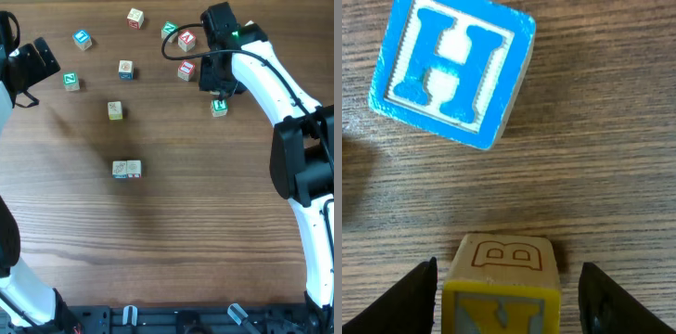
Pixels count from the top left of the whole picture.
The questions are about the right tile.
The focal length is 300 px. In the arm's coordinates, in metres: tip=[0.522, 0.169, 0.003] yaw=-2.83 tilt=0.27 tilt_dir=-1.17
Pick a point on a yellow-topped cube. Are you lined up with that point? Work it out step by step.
Yellow-topped cube: at (502, 282)
Where the gripper would land: (507, 276)
Error right in the picture: about -0.001 m
Error up in the picture: about 0.007 m
Picture right, in the arm's axes = (cos(yaw), sin(yaw)) = (cos(-2.83), sin(-2.83)) = (-0.952, -0.307)
Picture up, in the arm's axes = (-sin(yaw), cos(yaw)) = (0.307, -0.952)
Move = error right * picture right + error up * picture up = -0.001 * (-0.952, -0.307) + 0.007 * (0.307, -0.952) = (0.003, -0.006) m
Goal = tip + move = (0.522, 0.169) + (0.003, -0.006) = (0.525, 0.163) m
Length of the move = sqrt(0.003^2 + (-0.006)^2) = 0.007 m
Lined up (within 0.02 m)? 0.007 < 0.02, so yes
